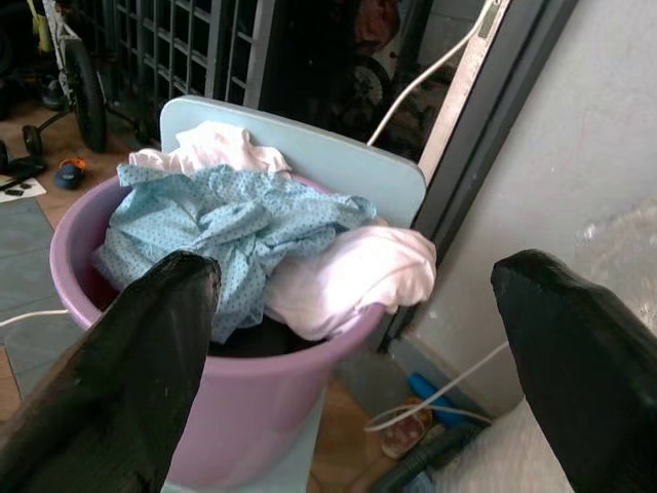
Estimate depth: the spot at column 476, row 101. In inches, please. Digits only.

30.1

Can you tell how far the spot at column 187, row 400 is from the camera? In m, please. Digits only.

0.085

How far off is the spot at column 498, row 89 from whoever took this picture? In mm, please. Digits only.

734

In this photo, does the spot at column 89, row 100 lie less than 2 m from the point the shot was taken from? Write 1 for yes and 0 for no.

1

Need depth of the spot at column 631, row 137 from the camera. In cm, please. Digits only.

66.0

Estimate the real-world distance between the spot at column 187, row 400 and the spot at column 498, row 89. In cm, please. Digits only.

78.7

